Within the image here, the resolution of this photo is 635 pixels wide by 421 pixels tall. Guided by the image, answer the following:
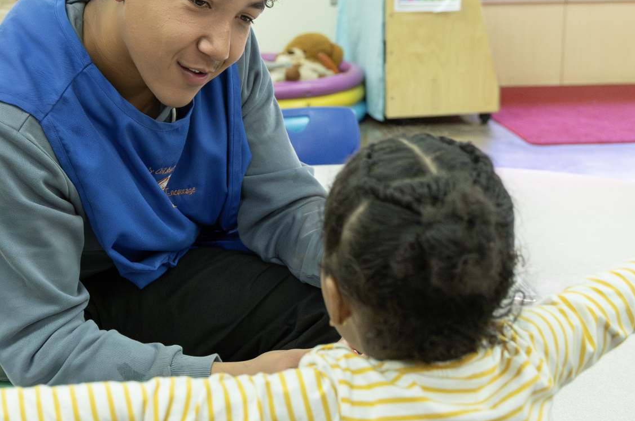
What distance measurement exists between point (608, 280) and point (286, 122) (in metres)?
1.77

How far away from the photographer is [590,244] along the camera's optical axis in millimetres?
1983

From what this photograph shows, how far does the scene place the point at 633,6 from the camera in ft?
25.8

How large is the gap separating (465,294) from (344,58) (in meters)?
6.13

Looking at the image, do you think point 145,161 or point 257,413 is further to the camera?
point 145,161

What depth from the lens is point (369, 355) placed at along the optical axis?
3.19 feet

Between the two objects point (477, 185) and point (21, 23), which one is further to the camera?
point (21, 23)

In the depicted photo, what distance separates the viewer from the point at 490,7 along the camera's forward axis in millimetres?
7771

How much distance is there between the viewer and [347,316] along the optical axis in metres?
0.99

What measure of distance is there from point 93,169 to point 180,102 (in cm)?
15

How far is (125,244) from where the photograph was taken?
1542 mm

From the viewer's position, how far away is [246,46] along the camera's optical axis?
5.65 feet

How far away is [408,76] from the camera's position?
6308mm

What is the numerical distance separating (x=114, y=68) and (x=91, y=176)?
164 millimetres

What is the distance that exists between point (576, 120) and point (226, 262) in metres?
5.28

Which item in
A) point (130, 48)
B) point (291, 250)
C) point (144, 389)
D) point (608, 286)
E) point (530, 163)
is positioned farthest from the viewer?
point (530, 163)

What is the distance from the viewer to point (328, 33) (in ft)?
23.8

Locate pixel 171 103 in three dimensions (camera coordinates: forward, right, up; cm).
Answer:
(148, -19, 14)

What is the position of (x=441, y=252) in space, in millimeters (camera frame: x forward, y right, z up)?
(914, 99, -34)

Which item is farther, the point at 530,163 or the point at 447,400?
the point at 530,163

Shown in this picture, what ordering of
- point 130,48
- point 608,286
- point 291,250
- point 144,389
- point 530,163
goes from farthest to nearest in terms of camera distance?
point 530,163 → point 291,250 → point 130,48 → point 608,286 → point 144,389

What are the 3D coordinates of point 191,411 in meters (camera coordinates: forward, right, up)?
(0.88, -0.10, -0.16)

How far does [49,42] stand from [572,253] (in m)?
0.97
